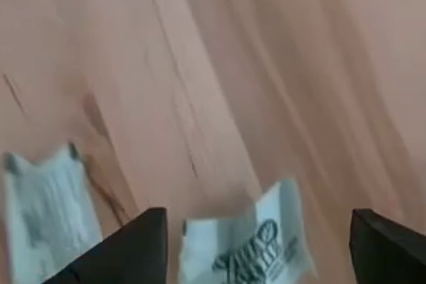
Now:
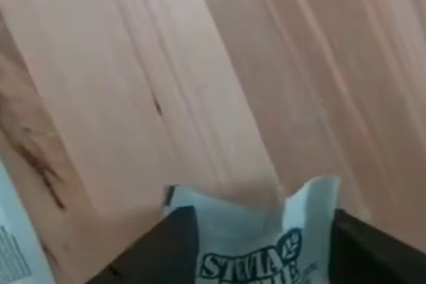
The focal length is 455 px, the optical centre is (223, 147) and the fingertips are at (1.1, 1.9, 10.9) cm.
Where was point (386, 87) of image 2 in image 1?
[342, 156]
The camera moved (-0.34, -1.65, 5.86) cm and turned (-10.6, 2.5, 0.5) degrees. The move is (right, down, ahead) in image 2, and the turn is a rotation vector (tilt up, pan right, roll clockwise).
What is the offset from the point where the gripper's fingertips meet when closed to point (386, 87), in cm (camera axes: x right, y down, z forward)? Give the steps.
In image 1: (342, 156)
Lens distortion: small
Without the rotation = (342, 156) rotated by (10.6, -2.5, -0.5) degrees = (322, 71)
Disparity in x = 322 - 386 = -64 px
Pixels from centre = 322 - 223 = 99 px
Depth = (focal length * move right - pixels from centre * move ahead) / disparity = (455 * (-0.34) - 99 * 5.86) / (-64) = (-154.7 - 580.14) / (-64) = -734.84 / (-64) = 11.5 cm
Right of the camera = (x - centre x) * depth / focal length = (386 - 223) * 11.5 / 455 = 4.1 cm
Down from the camera = (y - centre y) * depth / focal length = (87 - 147) * 11.5 / 455 = -1.5 cm
Offset = (right, down, depth) - fingertips = (4.1, -1.5, 11.5) - (1.1, 1.9, 10.9) = (3.0, -3.4, 0.6) cm
Between the fingers? no
